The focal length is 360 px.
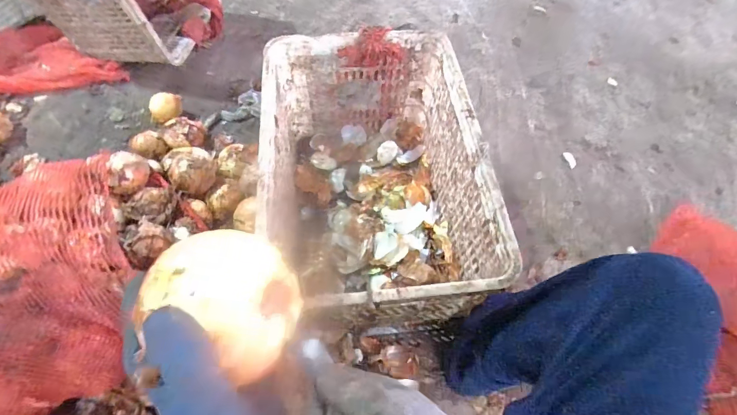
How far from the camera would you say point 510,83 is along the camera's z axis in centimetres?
102.0

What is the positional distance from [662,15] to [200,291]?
1695 millimetres

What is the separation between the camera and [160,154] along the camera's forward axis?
2.723 feet

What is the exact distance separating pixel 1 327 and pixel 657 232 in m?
1.17

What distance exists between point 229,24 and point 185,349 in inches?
47.49

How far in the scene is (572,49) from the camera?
1067 millimetres

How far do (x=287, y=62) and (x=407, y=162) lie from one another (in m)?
0.34

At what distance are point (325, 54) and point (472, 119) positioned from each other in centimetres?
32.2

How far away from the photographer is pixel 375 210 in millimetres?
779

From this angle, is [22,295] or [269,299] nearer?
[269,299]

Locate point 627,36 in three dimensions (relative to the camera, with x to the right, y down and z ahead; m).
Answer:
(0.884, -0.583, 1.222)

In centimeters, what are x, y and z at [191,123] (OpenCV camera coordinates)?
(-42.5, -20.1, 85.8)

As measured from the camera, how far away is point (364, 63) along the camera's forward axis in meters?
0.72

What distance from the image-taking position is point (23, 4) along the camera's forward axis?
3.592 ft

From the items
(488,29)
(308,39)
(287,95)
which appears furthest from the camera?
(488,29)

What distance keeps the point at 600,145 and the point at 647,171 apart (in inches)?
4.63

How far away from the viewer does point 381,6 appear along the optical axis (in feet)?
3.84

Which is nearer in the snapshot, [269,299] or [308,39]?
[269,299]

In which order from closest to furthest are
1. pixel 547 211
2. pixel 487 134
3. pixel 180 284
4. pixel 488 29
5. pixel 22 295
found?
pixel 180 284, pixel 22 295, pixel 547 211, pixel 487 134, pixel 488 29

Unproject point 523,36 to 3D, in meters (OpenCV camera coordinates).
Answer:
(0.495, -0.547, 1.143)

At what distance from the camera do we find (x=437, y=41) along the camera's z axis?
27.00 inches

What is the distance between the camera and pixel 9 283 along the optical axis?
45.7 cm

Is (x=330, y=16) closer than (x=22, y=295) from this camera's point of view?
No
